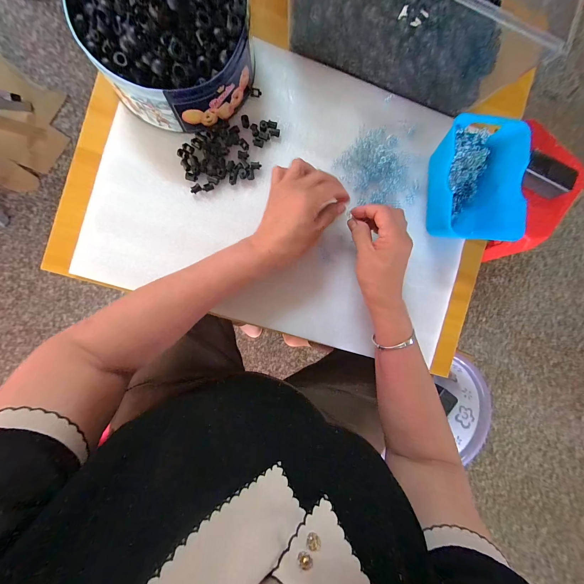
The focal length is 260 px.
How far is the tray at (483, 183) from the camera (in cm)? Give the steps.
Edges: (478, 114), (478, 239)
True size ≈ 16.9 cm
Size in the image = 239 − 114 = 125 px
Depth = focal length × true size ÷ size in the image = 260 × 16.9 ÷ 125 = 35.2 cm
